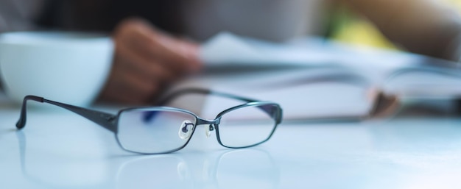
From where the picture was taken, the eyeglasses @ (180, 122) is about 59.0 centimeters away.
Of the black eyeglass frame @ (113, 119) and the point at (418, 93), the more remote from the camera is the point at (418, 93).
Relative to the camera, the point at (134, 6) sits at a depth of 85.9 centimeters.
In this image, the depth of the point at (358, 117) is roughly 61.9 centimeters.
